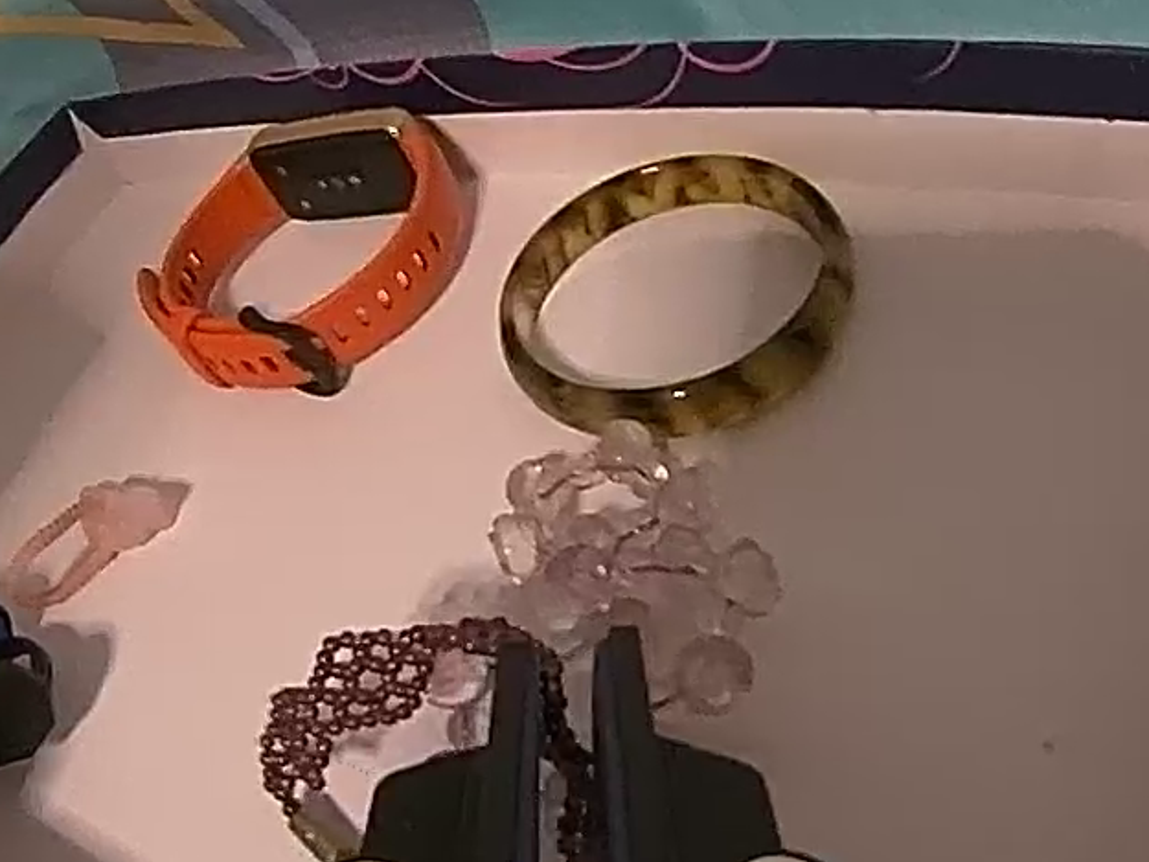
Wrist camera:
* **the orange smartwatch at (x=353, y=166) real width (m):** 0.069
